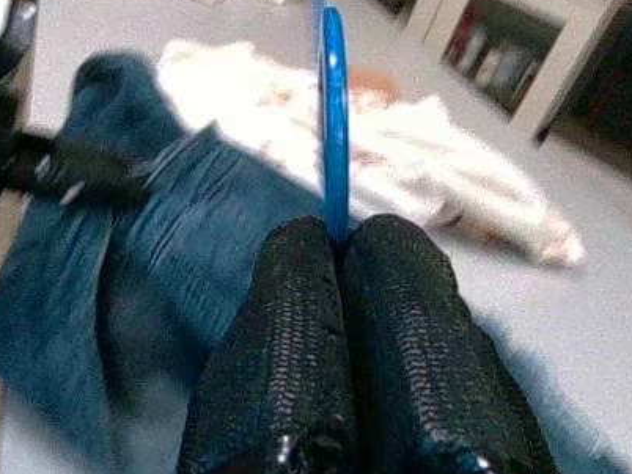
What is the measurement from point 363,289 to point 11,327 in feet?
0.906

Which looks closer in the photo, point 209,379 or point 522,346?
point 209,379

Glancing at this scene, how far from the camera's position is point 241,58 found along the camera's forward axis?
0.744 meters

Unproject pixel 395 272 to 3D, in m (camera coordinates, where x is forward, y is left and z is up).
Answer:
(0.077, -0.009, -0.004)

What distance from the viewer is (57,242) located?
12.04 inches

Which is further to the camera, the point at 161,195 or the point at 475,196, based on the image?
the point at 475,196

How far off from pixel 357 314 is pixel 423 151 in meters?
0.530

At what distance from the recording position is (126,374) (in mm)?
313

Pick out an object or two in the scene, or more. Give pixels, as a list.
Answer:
- hanger [334,121]

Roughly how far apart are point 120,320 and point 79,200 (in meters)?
0.063

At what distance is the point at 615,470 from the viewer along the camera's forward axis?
1.297ft

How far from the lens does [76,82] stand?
0.464m

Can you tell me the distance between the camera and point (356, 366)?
6.9cm

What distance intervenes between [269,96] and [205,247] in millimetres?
353

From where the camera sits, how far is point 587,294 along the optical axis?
619 millimetres

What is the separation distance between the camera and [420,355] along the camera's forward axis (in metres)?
0.064

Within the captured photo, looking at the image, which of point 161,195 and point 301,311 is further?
point 161,195

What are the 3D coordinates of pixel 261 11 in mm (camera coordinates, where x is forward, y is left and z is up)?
(1017, 90, 375)
